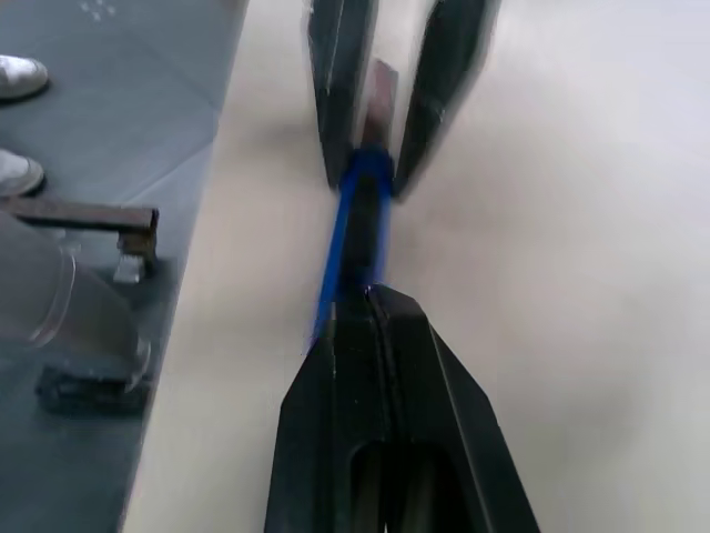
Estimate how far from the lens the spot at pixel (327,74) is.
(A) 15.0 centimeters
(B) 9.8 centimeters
B
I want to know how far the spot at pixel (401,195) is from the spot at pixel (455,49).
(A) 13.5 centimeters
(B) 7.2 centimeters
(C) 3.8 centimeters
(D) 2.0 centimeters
C
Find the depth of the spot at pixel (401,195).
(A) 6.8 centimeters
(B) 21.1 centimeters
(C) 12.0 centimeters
C
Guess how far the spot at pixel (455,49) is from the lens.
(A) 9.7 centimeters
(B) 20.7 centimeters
A
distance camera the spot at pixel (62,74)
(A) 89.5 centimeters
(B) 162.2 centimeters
A
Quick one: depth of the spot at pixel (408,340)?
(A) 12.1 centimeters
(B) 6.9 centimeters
B
